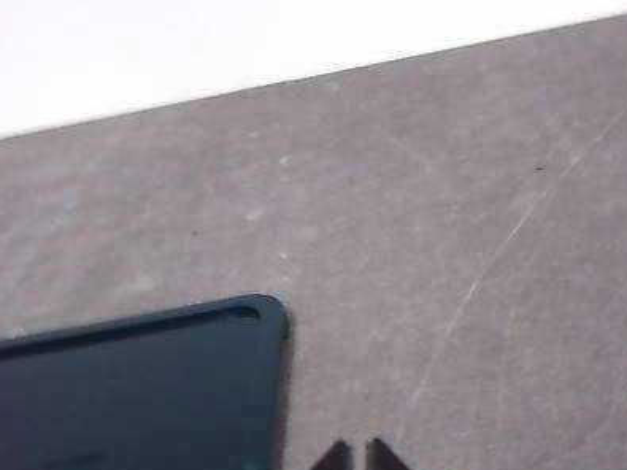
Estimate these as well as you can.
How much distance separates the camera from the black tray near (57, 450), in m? 0.315 m
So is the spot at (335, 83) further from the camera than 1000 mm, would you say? nope
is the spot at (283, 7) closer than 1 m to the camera yep
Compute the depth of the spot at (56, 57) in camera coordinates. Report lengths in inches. 28.4 in
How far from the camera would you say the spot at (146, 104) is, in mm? 739 mm
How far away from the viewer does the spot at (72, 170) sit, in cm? 63.9 cm
